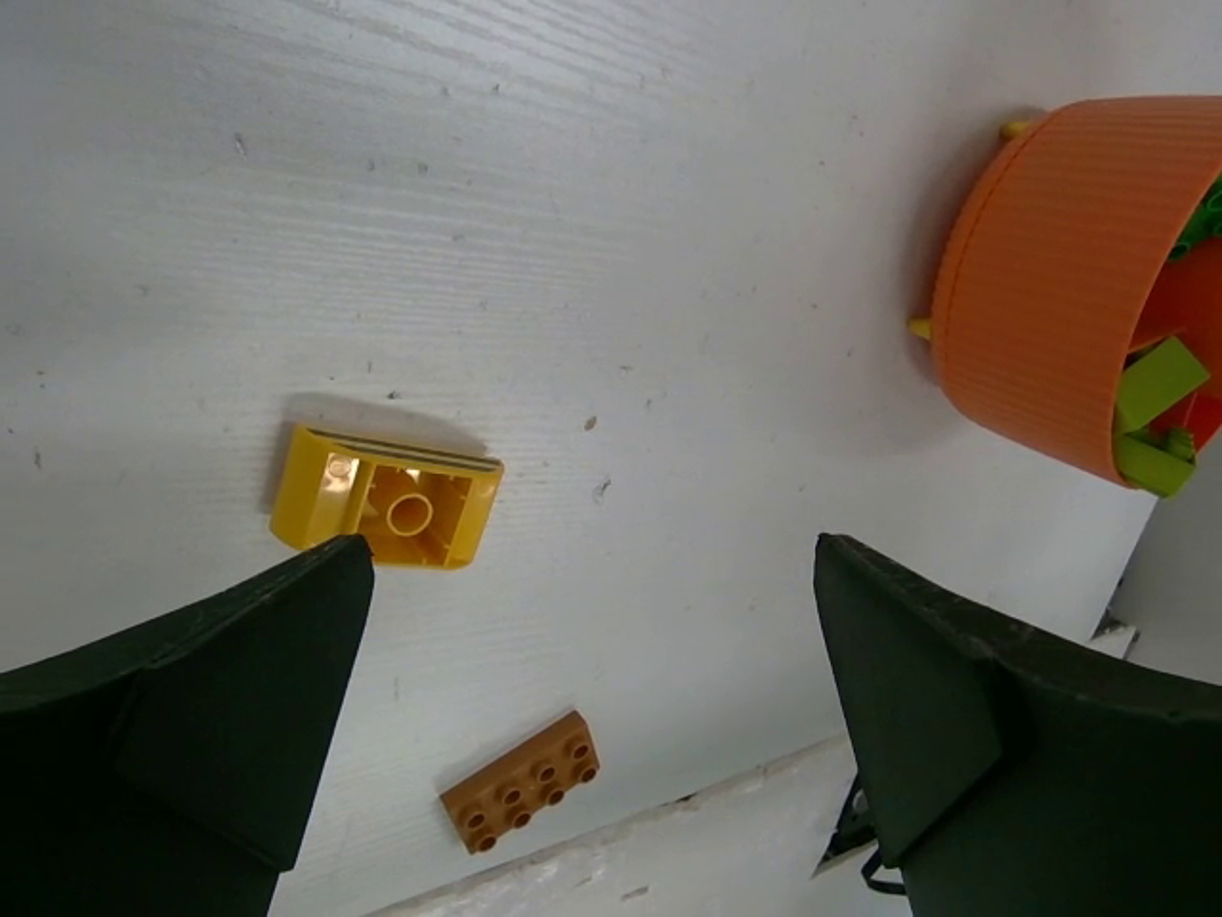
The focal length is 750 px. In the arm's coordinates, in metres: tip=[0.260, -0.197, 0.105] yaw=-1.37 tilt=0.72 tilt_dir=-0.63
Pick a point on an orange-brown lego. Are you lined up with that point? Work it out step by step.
Orange-brown lego: at (518, 782)
Spot straight below the gripper: (422, 412)
Gap right in the image ≈ 0.018 m
Gap up in the image ≈ -0.160 m
Image right, in the arm's axes = (cos(yaw), sin(yaw)) = (cos(-1.37), sin(-1.37)) = (0.199, -0.980)
Image up, in the arm's axes = (-sin(yaw), cos(yaw)) = (0.980, 0.199)
Move = gap right × image right + gap up × image up = 0.018 × (0.199, -0.980) + (-0.160) × (0.980, 0.199) = (-0.153, -0.049) m
Target = tip + move = (0.260, -0.197) + (-0.153, -0.049) = (0.107, -0.246) m
Distance to move = √((-0.153)² + (-0.049)²) = 0.161 m
Lined up (within 0.02 m)? 0.161 ≥ 0.02, so no
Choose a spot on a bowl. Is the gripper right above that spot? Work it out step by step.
Bowl: at (1041, 287)
Spot straight below the gripper: (422, 412)
Gap right in the image ≈ 0.212 m
Gap up in the image ≈ 0.023 m
Image right, in the arm's axes = (cos(yaw), sin(yaw)) = (cos(-1.37), sin(-1.37)) = (0.199, -0.980)
Image up, in the arm's axes = (-sin(yaw), cos(yaw)) = (0.980, 0.199)
Move = gap right × image right + gap up × image up = 0.212 × (0.199, -0.980) + 0.023 × (0.980, 0.199) = (0.065, -0.203) m
Target = tip + move = (0.260, -0.197) + (0.065, -0.203) = (0.325, -0.400) m
Distance to move = √(0.065² + (-0.203)²) = 0.213 m
Lined up (within 0.02 m)? 0.213 ≥ 0.02, so no
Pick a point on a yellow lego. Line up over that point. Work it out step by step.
Yellow lego: at (388, 503)
Spot straight below the gripper: (422, 412)
Gap right in the image ≈ -0.019 m
Gap up in the image ≈ -0.017 m
Image right, in the arm's axes = (cos(yaw), sin(yaw)) = (cos(-1.37), sin(-1.37)) = (0.199, -0.980)
Image up, in the arm's axes = (-sin(yaw), cos(yaw)) = (0.980, 0.199)
Move = gap right × image right + gap up × image up = -0.019 × (0.199, -0.980) + (-0.017) × (0.980, 0.199) = (-0.020, 0.015) m
Target = tip + move = (0.260, -0.197) + (-0.020, 0.015) = (0.240, -0.182) m
Distance to move = √((-0.020)² + 0.015²) = 0.025 m
Lined up to begin with (within 0.02 m)? 0.025 ≥ 0.02, so no
